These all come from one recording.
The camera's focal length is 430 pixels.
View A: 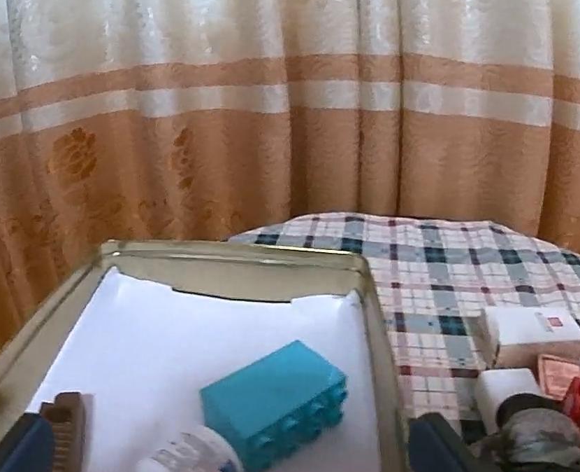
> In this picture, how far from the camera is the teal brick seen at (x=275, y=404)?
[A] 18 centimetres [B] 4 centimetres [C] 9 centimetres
A
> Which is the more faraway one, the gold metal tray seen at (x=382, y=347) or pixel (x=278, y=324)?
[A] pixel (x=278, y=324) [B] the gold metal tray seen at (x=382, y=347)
A
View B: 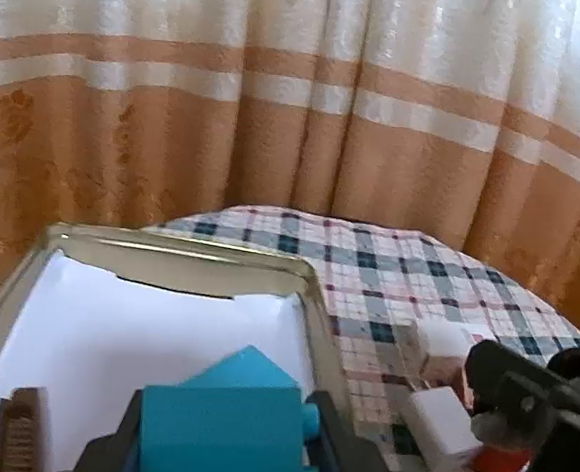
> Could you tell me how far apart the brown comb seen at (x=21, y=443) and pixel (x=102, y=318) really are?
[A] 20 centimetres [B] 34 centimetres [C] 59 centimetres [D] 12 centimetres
D
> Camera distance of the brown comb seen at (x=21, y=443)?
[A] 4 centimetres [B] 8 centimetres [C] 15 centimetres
C
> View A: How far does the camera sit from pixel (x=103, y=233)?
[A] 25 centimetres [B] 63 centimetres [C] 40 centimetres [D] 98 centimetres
B
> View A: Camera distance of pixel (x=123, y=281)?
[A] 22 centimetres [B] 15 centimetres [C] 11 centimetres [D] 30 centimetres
D
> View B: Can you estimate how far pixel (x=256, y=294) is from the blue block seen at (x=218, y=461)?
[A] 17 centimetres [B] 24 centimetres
B
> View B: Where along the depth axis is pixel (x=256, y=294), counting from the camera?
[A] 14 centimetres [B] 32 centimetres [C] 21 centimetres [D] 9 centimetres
B
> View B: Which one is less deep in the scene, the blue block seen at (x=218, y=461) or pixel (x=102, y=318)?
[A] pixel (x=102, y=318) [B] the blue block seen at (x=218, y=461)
B
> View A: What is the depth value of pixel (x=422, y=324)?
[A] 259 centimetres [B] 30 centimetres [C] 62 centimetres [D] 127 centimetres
B
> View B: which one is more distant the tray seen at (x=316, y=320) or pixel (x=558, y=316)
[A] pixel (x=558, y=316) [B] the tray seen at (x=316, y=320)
A
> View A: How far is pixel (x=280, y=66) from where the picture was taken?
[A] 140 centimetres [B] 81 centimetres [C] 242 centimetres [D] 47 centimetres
D
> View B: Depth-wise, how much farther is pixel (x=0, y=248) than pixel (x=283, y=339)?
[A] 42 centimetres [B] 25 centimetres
B
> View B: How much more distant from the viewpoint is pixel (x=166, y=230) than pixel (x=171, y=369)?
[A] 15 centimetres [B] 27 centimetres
A
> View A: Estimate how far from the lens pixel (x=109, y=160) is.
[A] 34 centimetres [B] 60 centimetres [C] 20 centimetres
B
